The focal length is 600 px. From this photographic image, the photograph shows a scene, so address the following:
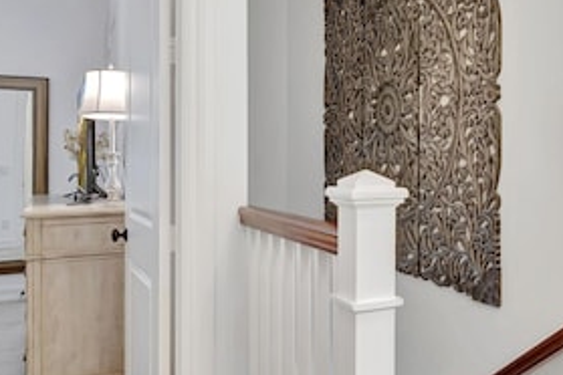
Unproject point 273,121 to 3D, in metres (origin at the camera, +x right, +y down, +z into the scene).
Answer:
(-0.03, -0.45, 4.21)

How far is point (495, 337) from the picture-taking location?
2.16 metres

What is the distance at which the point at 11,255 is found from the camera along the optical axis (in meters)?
5.71

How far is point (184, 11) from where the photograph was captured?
1.85m

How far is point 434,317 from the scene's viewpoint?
2.56 meters

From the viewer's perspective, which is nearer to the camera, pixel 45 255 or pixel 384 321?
pixel 384 321

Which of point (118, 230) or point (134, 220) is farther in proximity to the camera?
point (118, 230)

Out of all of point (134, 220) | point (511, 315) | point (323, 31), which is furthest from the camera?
point (323, 31)

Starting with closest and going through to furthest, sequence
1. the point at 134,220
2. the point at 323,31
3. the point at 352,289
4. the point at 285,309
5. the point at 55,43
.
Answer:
the point at 352,289
the point at 285,309
the point at 134,220
the point at 323,31
the point at 55,43

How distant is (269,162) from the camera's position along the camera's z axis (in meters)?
4.22

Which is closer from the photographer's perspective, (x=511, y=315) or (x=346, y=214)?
(x=346, y=214)

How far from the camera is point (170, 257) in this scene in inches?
77.9

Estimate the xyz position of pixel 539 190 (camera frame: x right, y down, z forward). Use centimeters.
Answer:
(88, 1, 192)

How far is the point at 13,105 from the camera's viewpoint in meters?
5.61

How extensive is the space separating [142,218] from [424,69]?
1311 millimetres

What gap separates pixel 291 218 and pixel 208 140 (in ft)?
1.53

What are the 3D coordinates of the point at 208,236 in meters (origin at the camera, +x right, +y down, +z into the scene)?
(-0.20, 0.15, 1.87)

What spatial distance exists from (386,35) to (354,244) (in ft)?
6.59

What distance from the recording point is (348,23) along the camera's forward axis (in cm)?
334

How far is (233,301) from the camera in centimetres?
189

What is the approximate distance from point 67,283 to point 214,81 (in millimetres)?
1546

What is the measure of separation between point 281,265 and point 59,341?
1797mm

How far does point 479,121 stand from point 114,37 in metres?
3.39
